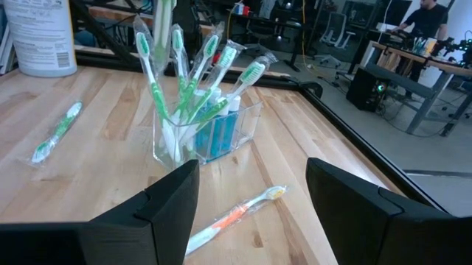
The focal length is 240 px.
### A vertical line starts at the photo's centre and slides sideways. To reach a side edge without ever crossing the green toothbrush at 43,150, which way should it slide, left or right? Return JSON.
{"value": "right"}

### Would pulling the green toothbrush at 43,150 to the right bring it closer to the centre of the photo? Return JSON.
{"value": "yes"}

